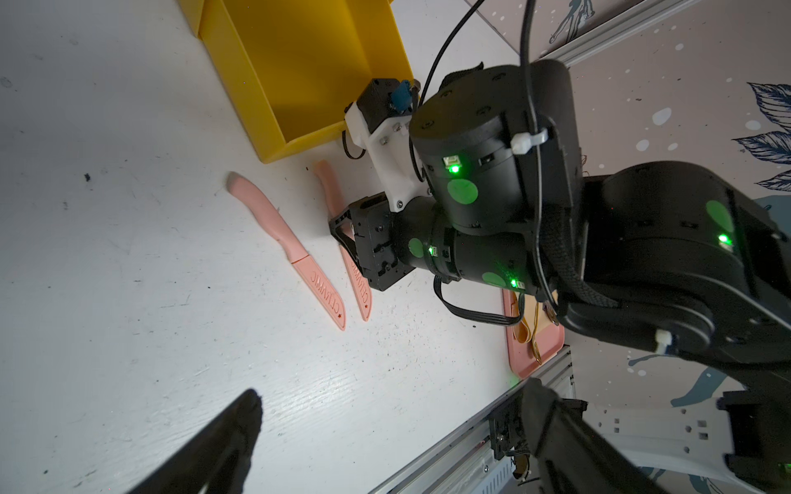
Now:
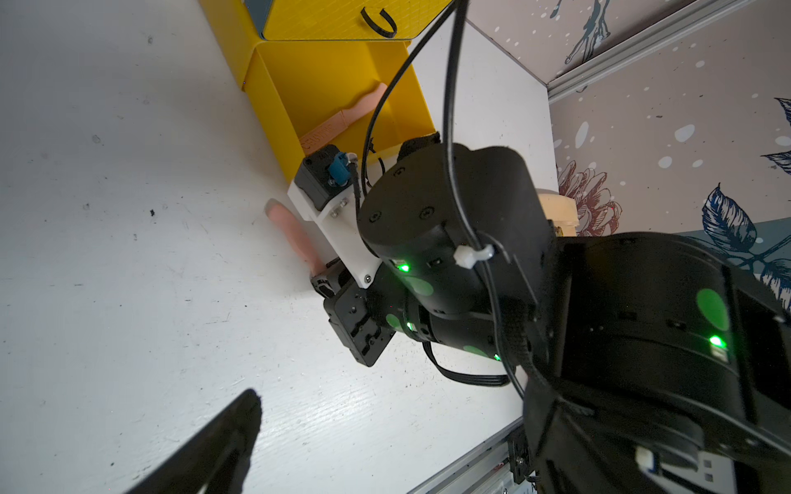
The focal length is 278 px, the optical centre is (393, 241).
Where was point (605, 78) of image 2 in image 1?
[588, 59]
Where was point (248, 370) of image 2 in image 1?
[214, 358]
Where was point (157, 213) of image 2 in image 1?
[94, 179]
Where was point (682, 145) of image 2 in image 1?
[659, 128]
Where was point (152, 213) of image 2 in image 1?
[87, 177]
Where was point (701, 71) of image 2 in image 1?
[680, 54]
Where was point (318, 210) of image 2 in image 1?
moved
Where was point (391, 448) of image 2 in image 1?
[373, 433]
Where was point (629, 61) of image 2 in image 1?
[611, 42]
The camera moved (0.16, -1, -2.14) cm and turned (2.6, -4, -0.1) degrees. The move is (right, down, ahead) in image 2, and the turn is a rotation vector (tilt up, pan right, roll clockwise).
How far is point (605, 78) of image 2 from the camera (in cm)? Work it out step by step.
Same point in image 1: (588, 59)
Lens distortion: small, but non-square pixels can throw off triangulation
Depth by eye: about 72.7 cm
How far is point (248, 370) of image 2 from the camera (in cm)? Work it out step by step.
Same point in image 1: (214, 358)
Lens distortion: small, but non-square pixels can throw off triangulation
Depth by eye: about 25.0 cm
